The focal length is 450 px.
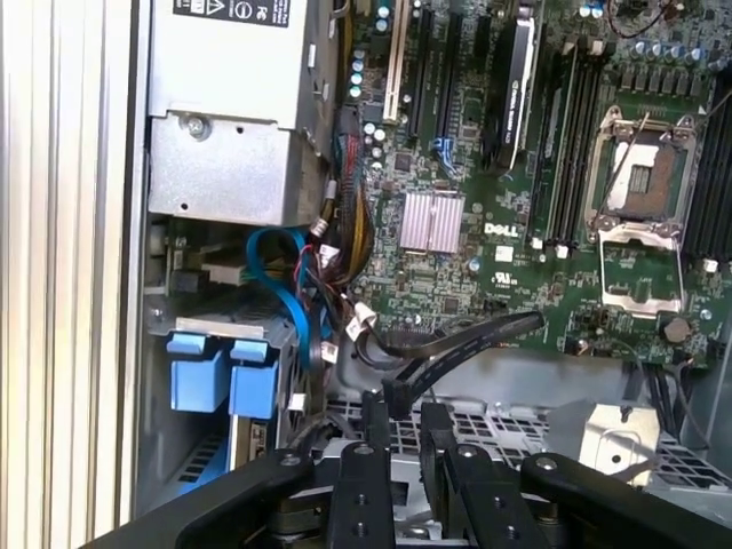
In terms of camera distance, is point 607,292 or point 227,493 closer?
point 227,493

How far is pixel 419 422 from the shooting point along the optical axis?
1.146 ft

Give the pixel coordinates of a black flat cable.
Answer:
(480,341)

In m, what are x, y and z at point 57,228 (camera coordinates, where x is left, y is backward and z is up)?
(0.257, -0.373, 0.043)

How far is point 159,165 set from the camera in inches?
7.94

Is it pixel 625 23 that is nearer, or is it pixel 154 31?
pixel 154 31

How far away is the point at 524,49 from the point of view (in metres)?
0.261

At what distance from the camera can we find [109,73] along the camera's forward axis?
1.175 feet

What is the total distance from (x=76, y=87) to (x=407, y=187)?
27.8 centimetres

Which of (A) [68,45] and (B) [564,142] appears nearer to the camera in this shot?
(B) [564,142]

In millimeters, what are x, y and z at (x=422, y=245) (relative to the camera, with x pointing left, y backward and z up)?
(-42, -342, 26)

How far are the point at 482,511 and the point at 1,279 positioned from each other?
1.453 ft

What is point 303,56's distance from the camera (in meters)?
0.198

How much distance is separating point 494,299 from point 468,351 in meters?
0.160

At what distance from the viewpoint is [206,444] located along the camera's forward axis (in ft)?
1.071

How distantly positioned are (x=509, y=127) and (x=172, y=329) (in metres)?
0.219

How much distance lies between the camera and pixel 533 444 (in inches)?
13.06

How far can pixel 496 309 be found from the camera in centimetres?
35.6
